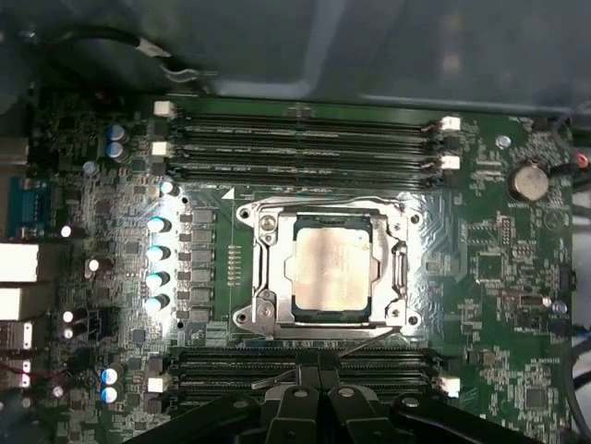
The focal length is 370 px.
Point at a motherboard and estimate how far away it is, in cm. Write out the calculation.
Location: (218, 236)
Opposite edges: (38, 266), (573, 280)
Size in pixels = √((573 − 38)² + (280 − 266)²) = 535 px
Real size ≈ 28.4 cm
Distance = focal length × real size / size in pixels = 370 × 28.4 / 535 = 19.6 cm
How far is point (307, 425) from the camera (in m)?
0.092
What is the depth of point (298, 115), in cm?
20.2
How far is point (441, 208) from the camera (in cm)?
20.8
